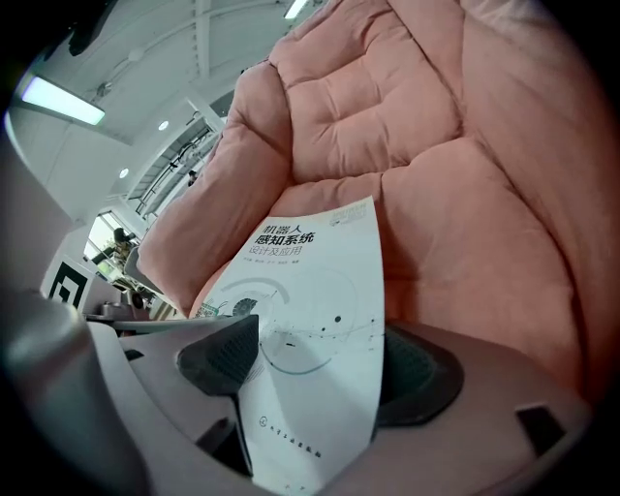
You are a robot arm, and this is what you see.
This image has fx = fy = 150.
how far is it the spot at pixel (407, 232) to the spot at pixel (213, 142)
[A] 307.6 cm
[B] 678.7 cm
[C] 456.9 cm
A
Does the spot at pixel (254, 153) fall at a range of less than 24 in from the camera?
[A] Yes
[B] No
A
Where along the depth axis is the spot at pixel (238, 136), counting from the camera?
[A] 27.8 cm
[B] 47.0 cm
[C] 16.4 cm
A
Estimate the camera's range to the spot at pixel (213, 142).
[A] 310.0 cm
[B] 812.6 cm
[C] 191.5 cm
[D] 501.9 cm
C
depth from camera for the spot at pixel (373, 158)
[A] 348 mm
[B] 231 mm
B
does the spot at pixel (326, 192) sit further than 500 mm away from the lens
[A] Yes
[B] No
B
